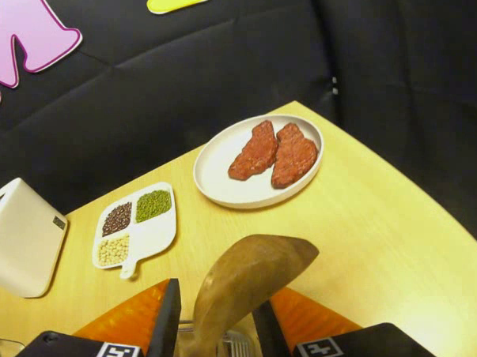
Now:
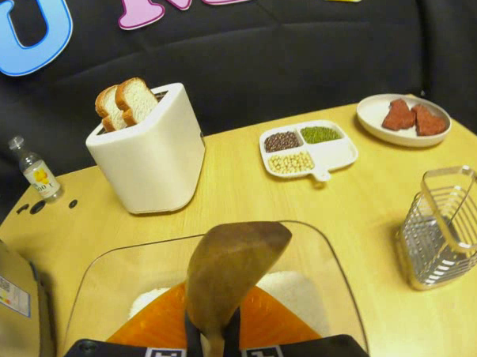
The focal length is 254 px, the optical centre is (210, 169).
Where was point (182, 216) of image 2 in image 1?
[46, 301]
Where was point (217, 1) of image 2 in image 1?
[39, 66]
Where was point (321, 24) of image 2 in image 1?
[164, 47]
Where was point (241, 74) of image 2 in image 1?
[90, 134]
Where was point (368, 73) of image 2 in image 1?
[249, 81]
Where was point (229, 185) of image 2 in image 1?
[74, 273]
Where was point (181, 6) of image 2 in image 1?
[11, 84]
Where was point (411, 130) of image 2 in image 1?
[266, 175]
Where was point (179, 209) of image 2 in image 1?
[44, 297]
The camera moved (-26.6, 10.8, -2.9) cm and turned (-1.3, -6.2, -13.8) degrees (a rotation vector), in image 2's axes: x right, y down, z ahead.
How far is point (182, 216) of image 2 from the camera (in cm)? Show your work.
Match in image 1: (46, 301)
Lens distortion: too large to triangulate
Depth by eye ≈ 37.9 cm
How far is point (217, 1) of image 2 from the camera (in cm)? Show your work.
Match in image 1: (39, 66)
Lens distortion: too large to triangulate
Depth by eye ≈ 47.0 cm
